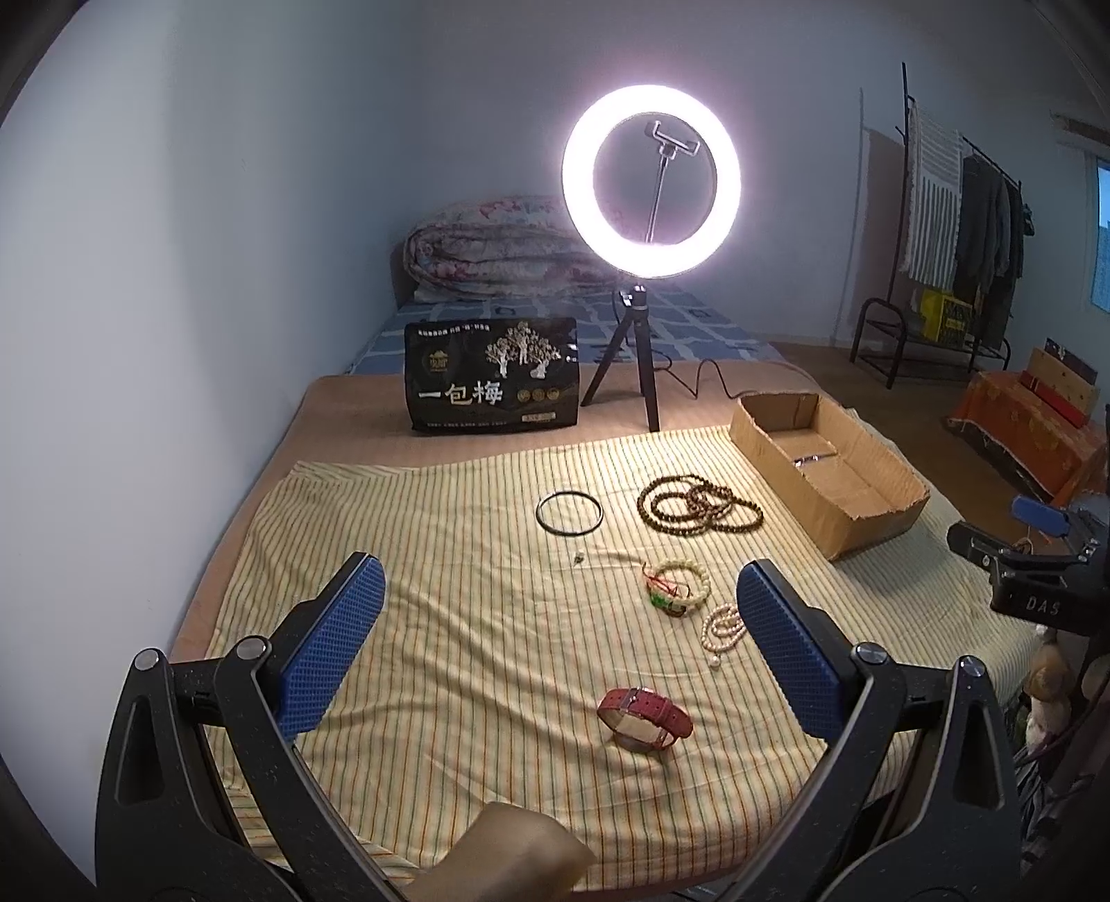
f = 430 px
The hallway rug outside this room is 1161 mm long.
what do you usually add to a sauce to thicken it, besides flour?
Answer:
Cornstarch slurry
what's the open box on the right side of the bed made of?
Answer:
Brown cardboard
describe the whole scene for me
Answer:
A bed is partly covered by a striped cloth with bracelets, beads and a red-strapped item spread over it. Behind them are a black printed bag, a lit ring light and an open box, with folded bedding at the far end. A clothes rack stands against the wall at the right, and gripper jaws frame the foreground.
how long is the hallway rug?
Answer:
The hallway rug is 1161 mm long.
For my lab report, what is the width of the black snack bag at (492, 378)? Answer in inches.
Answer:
6.2 in.
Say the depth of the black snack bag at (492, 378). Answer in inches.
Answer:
22.4 in.
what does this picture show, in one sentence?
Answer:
A gripper's view of jewelry and accessories laid out on a striped cloth on a bed, with a glowing ring light behind them.
